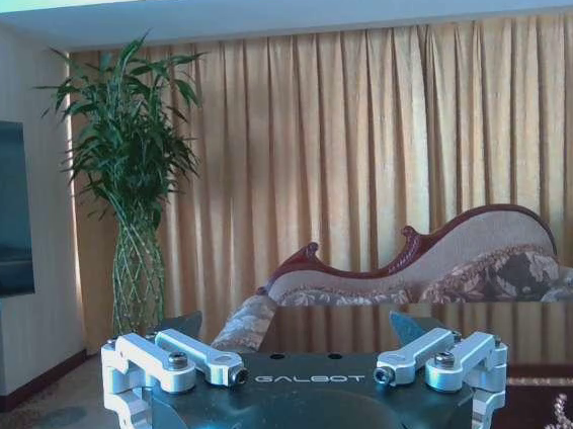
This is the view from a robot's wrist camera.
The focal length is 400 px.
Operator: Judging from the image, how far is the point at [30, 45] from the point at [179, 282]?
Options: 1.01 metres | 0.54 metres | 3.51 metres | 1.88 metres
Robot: 1.88 metres
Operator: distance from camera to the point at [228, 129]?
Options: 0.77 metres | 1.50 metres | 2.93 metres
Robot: 2.93 metres
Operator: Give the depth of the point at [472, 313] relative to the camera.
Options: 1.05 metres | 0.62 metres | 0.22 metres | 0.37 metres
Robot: 1.05 metres
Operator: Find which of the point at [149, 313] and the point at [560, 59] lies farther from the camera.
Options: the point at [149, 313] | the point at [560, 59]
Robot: the point at [560, 59]
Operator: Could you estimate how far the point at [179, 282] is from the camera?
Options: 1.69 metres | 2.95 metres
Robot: 2.95 metres
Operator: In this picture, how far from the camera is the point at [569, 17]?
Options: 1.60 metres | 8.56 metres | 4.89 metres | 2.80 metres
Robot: 2.80 metres
